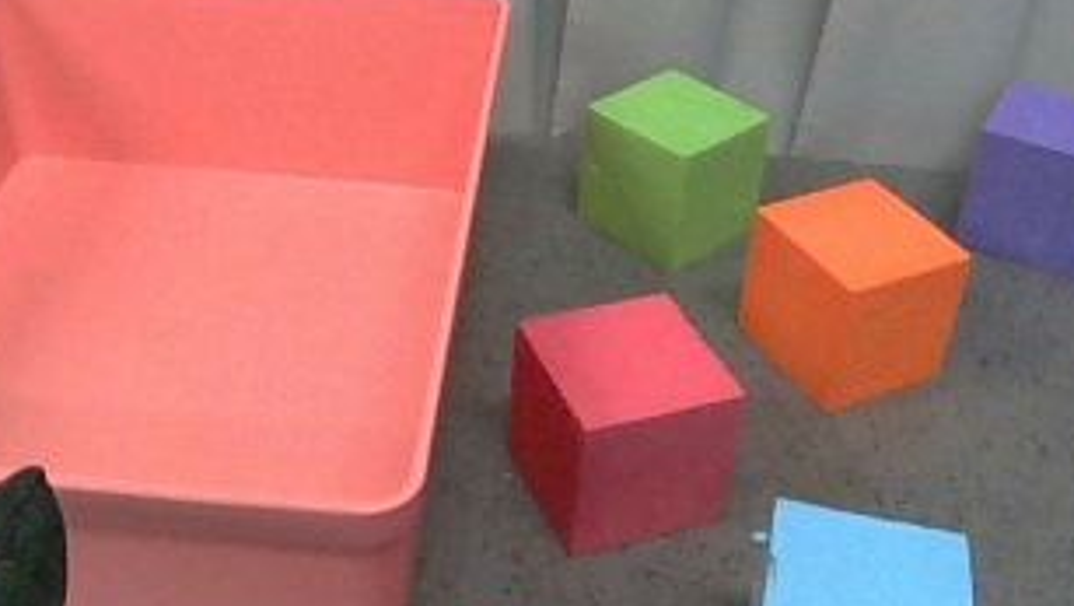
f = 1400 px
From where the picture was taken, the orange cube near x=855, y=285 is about 52.9 centimeters away.
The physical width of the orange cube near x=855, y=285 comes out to 8.5 centimeters.
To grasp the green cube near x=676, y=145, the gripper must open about 8.5 centimeters.
